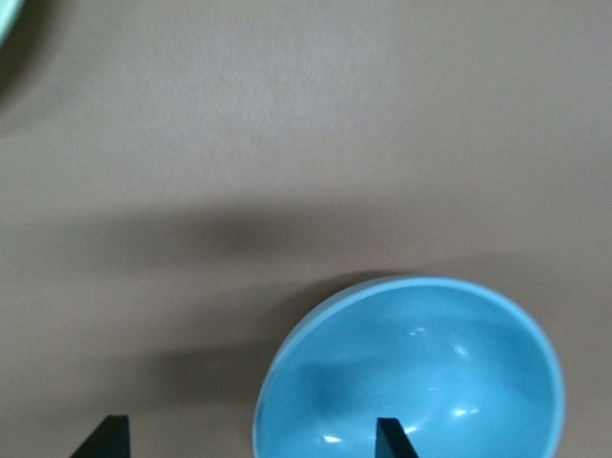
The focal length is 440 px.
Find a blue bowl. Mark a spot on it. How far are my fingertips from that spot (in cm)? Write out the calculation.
Where the fingertips would meet: pixel (254, 428), depth ≈ 16.4 cm
Blue bowl: pixel (413, 395), depth ≈ 23.0 cm
Ahead = object depth − fingertip depth = 23.0 − 16.4 = 6.6 cm
Right of the fingertips ≈ 8.0 cm
Down from the fingertips ≈ 0.8 cm
Total distance = √(ahead² + right² + down²) = √(6.6² + 8.0² + 0.8²) = 10.4 cm
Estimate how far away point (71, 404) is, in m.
0.223
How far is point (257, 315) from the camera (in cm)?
21.9
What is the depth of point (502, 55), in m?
0.198
